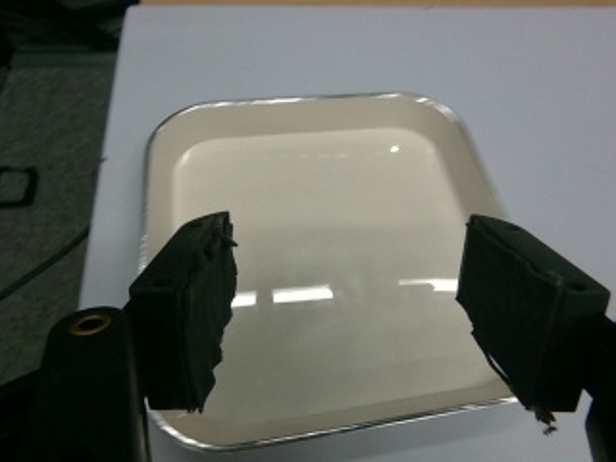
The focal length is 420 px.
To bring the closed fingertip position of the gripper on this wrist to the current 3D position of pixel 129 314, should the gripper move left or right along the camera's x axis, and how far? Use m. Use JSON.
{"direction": "left", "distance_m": 0.040}

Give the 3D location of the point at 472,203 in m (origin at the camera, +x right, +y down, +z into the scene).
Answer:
(0.076, -0.013, 0.193)

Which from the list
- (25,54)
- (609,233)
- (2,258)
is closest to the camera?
(609,233)

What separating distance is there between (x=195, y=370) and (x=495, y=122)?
220 mm

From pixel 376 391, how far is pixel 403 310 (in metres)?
0.035

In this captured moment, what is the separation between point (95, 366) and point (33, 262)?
924 mm

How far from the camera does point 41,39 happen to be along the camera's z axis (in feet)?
3.650

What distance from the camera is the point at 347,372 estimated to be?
157mm

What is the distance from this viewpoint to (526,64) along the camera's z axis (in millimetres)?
262

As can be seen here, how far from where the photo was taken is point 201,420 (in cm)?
14.3

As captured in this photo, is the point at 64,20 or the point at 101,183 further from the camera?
the point at 64,20

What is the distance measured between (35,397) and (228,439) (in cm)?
9.4

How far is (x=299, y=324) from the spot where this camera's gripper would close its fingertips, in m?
0.061

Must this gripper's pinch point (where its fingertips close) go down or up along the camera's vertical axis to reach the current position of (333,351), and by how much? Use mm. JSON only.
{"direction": "down", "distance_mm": 39}

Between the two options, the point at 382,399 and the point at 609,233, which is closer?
the point at 382,399

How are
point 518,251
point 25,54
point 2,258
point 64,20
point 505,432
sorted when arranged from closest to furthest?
point 518,251
point 505,432
point 2,258
point 64,20
point 25,54

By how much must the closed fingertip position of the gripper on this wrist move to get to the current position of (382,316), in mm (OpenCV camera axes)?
(20, 27, 56)

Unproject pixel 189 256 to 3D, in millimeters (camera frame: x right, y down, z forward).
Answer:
(-23, 5, 81)

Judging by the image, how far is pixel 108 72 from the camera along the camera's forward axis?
1.091 meters

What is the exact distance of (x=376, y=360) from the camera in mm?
160

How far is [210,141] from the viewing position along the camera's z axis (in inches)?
8.29

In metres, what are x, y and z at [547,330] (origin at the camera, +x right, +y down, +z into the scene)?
(0.042, 0.018, 0.073)

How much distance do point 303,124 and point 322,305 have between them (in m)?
0.098

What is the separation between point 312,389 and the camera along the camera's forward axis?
153 millimetres

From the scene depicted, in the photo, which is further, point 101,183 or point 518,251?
point 101,183

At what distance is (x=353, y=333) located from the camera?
0.541 ft

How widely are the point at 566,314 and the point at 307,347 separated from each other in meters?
0.105
